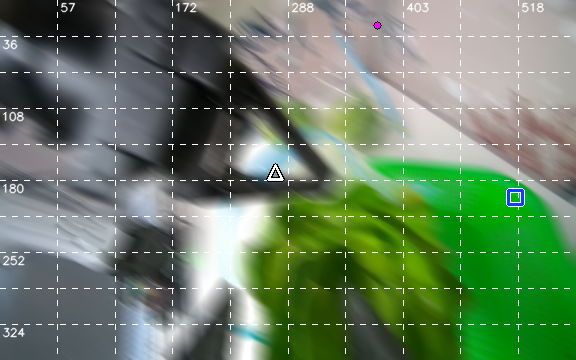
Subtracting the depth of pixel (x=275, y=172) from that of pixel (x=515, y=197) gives 7.3 inches.
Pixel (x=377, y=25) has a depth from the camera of 24.1 inches.
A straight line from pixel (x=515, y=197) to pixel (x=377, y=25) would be 22.0 inches long.
